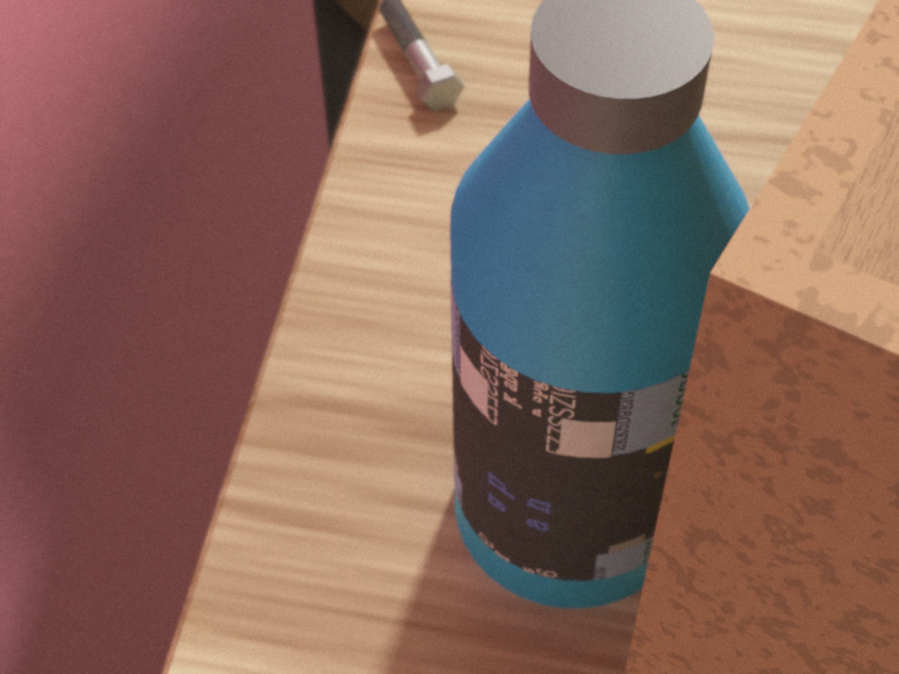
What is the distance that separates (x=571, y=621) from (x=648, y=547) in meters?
0.029

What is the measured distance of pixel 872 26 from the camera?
0.156m

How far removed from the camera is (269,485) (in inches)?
14.86

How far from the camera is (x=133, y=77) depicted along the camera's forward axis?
0.448 metres

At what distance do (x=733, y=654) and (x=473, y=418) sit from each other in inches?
5.00

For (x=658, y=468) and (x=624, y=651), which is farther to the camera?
(x=624, y=651)

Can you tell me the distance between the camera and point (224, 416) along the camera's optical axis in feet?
1.999

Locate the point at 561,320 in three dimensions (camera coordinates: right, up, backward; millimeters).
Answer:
(20, 3, -266)

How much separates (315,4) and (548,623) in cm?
110.7

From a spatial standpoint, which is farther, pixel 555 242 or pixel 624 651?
pixel 624 651

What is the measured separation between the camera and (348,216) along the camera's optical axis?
429 millimetres

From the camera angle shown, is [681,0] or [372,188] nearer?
[681,0]

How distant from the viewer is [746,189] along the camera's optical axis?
433mm

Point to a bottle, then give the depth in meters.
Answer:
(584, 297), 0.263 meters

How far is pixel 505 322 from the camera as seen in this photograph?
27.3 cm

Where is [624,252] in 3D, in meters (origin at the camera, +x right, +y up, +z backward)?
(0.030, 0.015, -0.259)

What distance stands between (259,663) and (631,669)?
0.158 m

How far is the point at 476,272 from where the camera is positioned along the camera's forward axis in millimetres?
274
